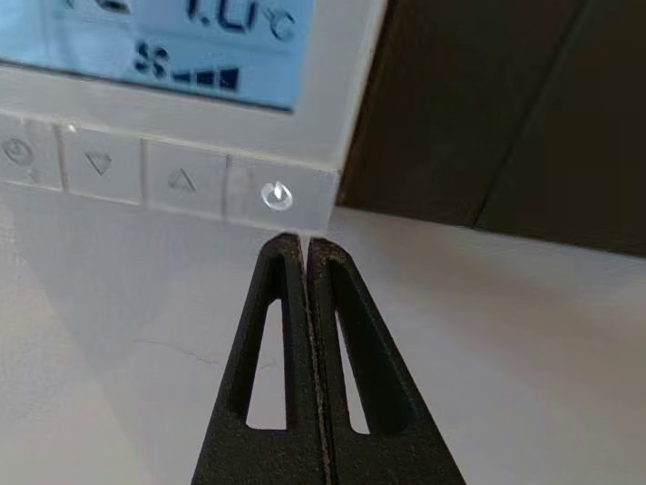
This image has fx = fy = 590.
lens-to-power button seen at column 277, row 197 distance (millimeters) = 112
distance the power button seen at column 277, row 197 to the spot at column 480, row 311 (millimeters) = 68
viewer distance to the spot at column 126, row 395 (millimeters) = 178
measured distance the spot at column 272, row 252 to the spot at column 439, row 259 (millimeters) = 44
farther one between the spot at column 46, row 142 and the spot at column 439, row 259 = spot at column 439, row 259
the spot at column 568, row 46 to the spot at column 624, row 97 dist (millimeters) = 15
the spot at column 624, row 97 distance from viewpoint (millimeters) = 106
